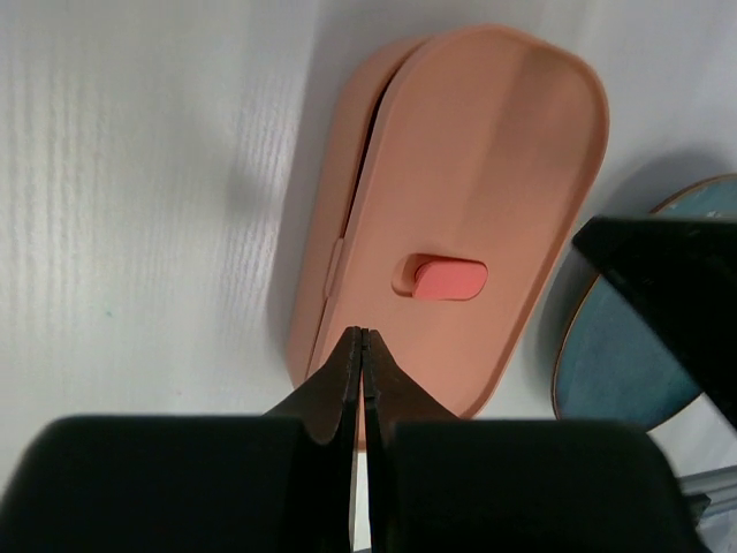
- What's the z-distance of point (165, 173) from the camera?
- About 177 millimetres.
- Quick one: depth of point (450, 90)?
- About 153 millimetres.
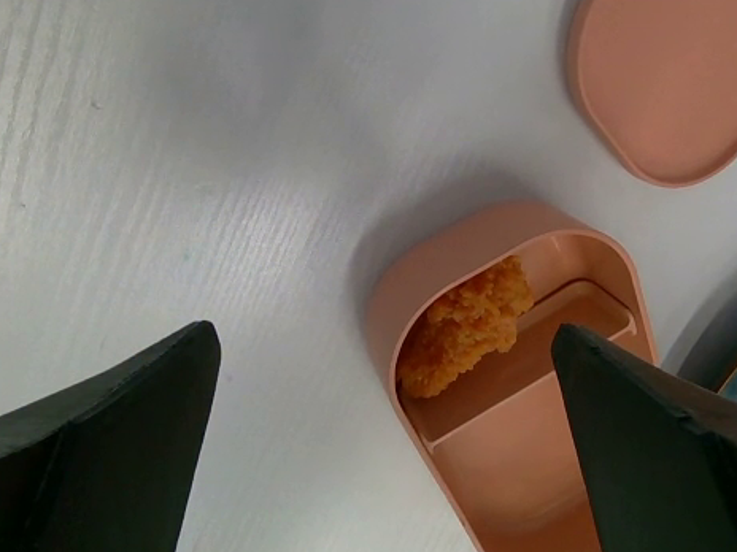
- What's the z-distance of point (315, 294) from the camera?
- About 238 millimetres.
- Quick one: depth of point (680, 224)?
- About 271 millimetres.
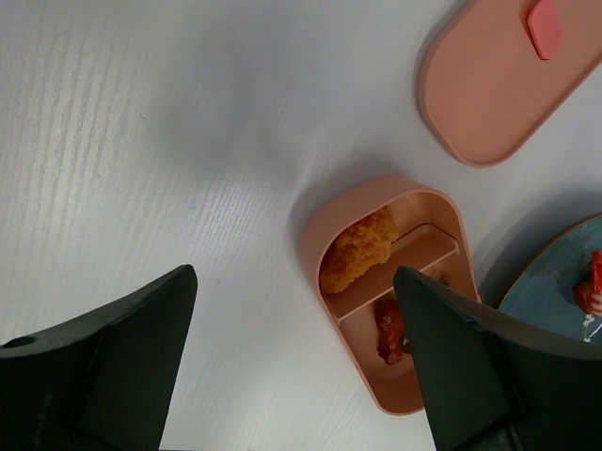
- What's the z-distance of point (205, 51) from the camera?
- About 186 millimetres.
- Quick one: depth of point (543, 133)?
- About 273 millimetres.
